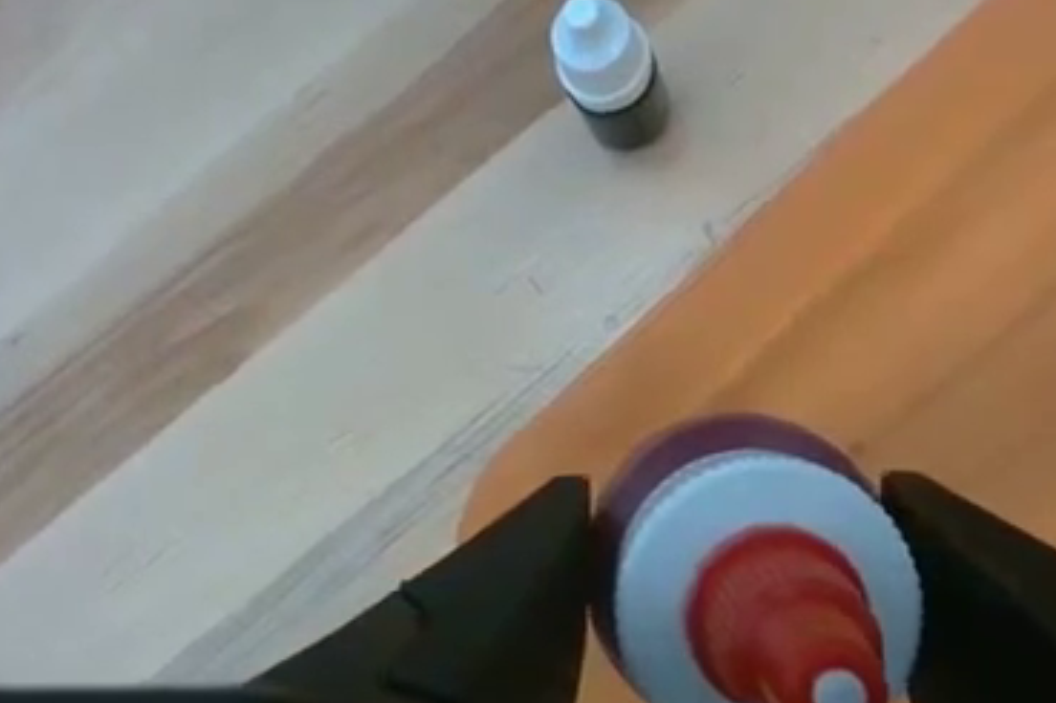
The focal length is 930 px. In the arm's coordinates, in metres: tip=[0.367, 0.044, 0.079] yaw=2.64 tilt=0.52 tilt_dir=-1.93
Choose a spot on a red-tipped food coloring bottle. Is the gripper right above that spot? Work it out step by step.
Red-tipped food coloring bottle: at (753, 592)
Spot straight below the gripper: (743, 522)
Error right in the image ≈ 0.001 m
Error up in the image ≈ -0.005 m
Image right, in the arm's axes = (cos(yaw), sin(yaw)) = (cos(2.64), sin(2.64)) = (-0.877, 0.481)
Image up, in the arm's axes = (-sin(yaw), cos(yaw)) = (-0.481, -0.877)
Move = error right * image right + error up * image up = 0.001 * (-0.877, 0.481) + (-0.005) * (-0.481, -0.877) = (0.002, 0.005) m
Target = tip + move = (0.367, 0.044) + (0.002, 0.005) = (0.369, 0.049) m
Length of the move = sqrt(0.002^2 + 0.005^2) = 0.005 m
Lined up (within 0.02 m)? 0.005 < 0.02, so yes
